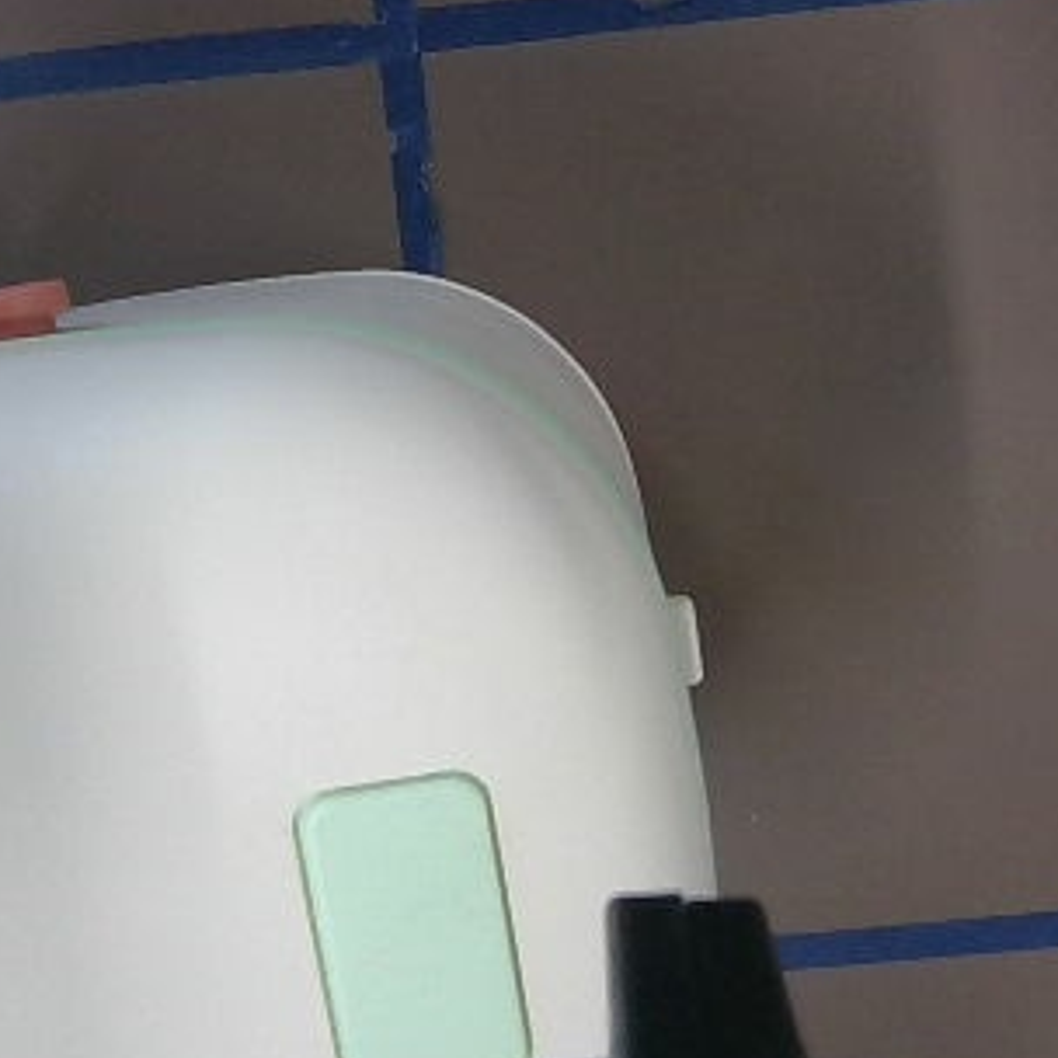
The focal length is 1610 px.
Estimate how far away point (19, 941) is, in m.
0.210
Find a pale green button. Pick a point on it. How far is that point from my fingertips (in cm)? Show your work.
Where the fingertips would meet: pixel (686, 1008), depth ≈ 16.0 cm
Pale green button: pixel (398, 857), depth ≈ 20.8 cm
Ahead = object depth - fingertip depth = 20.8 - 16.0 = 4.8 cm
Right of the fingertips ≈ -3.4 cm
Down from the fingertips ≈ -0.1 cm
Total distance = √(ahead² + right² + down²) = √(4.8² + (-3.4)² + (-0.1)²) = 5.9 cm
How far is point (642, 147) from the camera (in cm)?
37.4
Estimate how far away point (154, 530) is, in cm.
20.4
